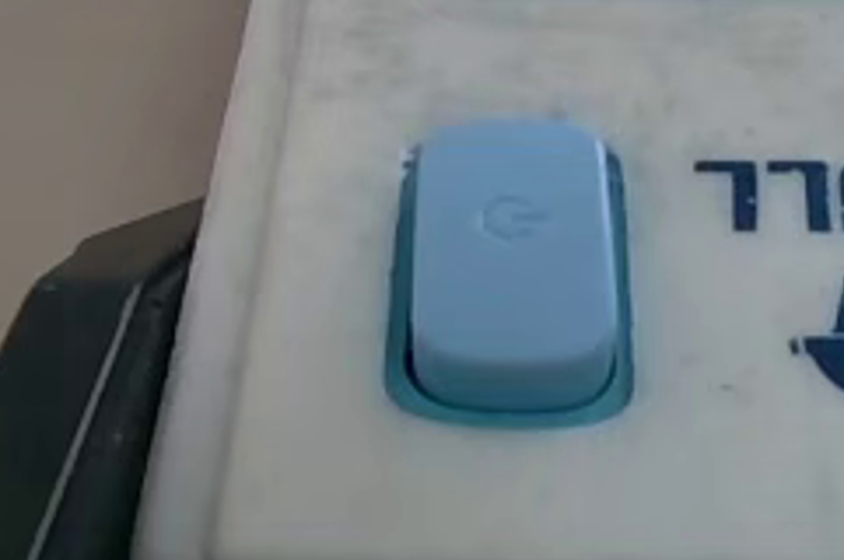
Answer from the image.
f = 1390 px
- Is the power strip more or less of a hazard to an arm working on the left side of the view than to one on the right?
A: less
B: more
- A
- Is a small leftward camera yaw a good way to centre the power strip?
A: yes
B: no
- B
